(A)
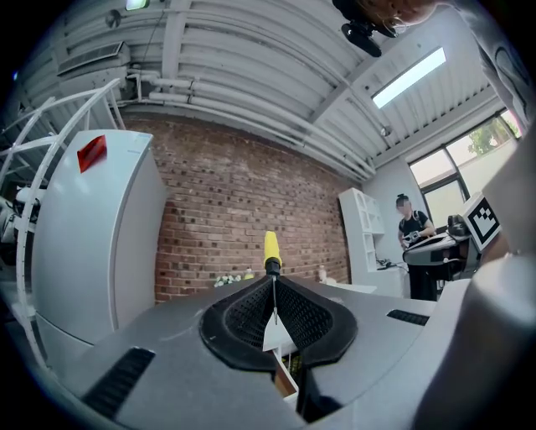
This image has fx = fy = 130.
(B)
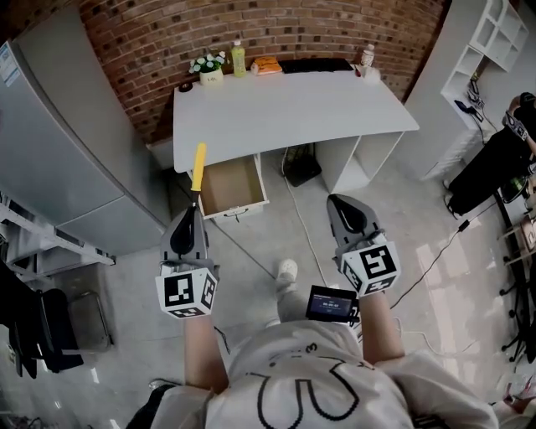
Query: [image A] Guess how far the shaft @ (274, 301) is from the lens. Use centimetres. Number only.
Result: 10.1
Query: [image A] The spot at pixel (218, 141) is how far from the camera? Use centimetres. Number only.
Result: 119.5
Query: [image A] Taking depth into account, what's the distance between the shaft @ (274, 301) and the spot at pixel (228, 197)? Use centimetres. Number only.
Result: 108.1
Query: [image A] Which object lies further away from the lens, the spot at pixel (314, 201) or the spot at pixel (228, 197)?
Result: spot at pixel (314, 201)
